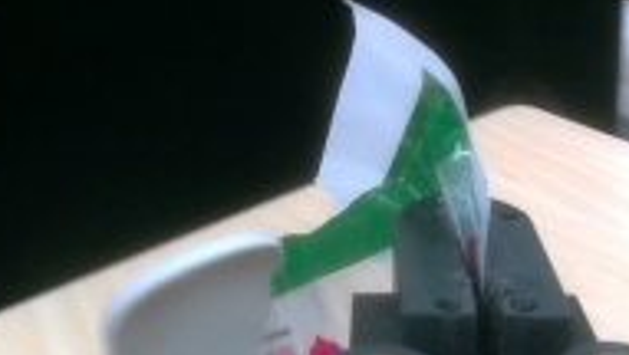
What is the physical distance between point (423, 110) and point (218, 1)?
1006 mm

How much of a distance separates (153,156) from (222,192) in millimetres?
127

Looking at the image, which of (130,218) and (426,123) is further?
(130,218)

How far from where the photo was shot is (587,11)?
1320 millimetres

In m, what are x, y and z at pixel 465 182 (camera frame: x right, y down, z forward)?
(0.021, 0.001, 0.095)

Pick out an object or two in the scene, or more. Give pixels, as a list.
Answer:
- bag (400, 133)

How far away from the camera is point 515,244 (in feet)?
0.300

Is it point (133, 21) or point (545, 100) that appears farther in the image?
point (545, 100)

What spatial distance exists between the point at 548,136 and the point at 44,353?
451 millimetres

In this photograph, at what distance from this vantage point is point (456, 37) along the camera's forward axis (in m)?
1.262

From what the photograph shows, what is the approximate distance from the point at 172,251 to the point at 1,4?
1.856 feet

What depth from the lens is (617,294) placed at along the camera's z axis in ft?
1.436

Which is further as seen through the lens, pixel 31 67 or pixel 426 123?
pixel 31 67

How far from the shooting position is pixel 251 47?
3.665 feet

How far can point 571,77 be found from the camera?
4.528 feet

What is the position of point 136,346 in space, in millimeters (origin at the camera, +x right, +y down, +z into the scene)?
(-54, 52, 224)

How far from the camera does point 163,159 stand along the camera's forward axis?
44.30 inches

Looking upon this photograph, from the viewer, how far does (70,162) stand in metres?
1.080
